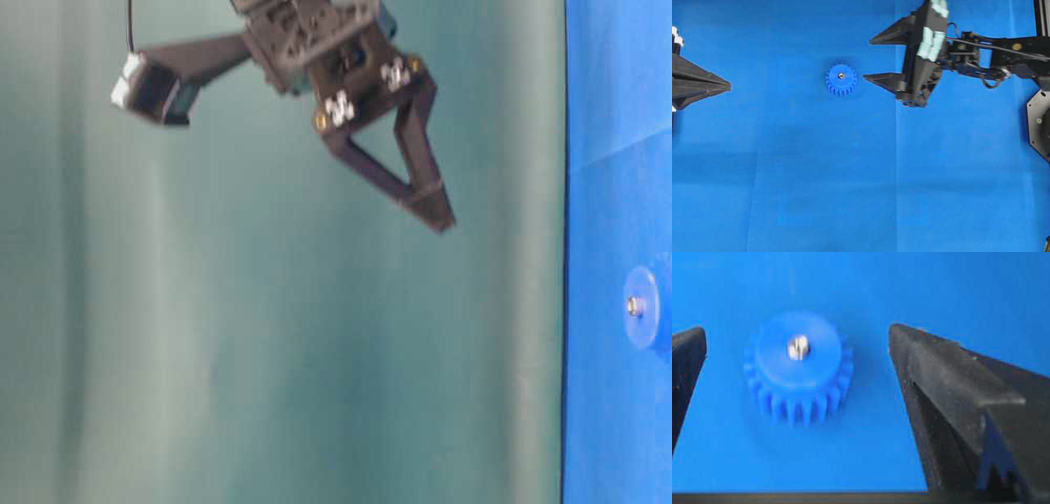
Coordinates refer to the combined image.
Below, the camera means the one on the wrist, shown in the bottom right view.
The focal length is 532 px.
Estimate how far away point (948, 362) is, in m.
0.113
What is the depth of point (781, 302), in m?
0.358
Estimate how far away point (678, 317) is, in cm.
35.2
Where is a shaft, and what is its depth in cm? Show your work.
Location: (798, 346)
Edges: (798, 335), (798, 359)
Apparent span = 359 - 335 = 24 px
Real span: about 1.4 cm
Depth = focal length * real span / apparent span = 532 * 1.4 / 24 = 31.0 cm
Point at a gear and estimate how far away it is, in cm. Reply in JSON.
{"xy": [799, 372], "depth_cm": 28.8}
